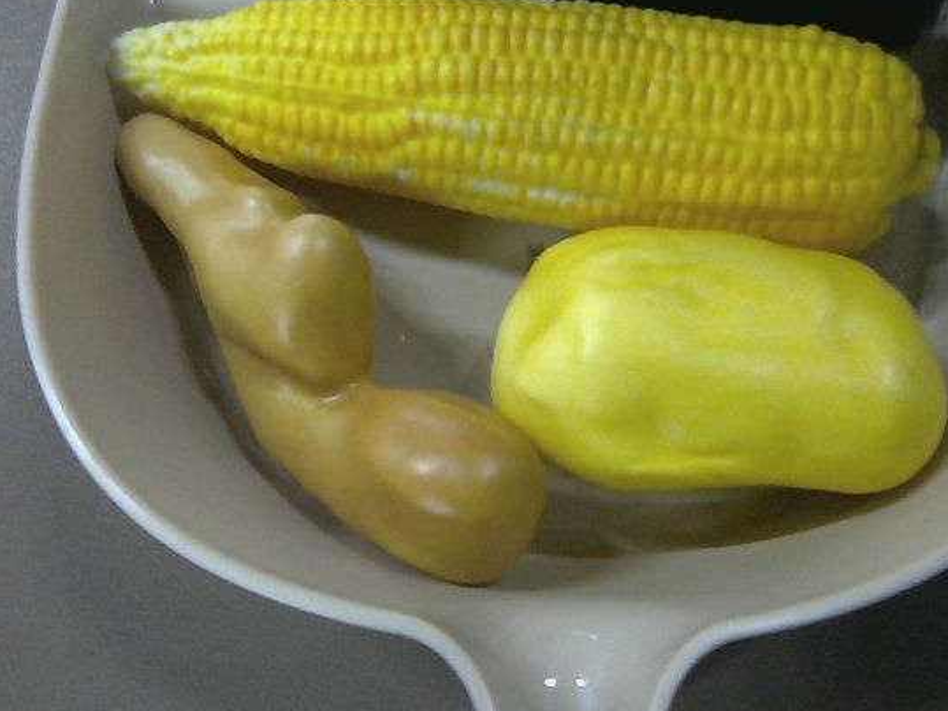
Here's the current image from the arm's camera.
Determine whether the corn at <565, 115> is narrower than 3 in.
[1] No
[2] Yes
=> [2] Yes
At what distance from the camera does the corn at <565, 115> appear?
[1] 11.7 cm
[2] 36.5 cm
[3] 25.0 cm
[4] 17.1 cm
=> [4] 17.1 cm
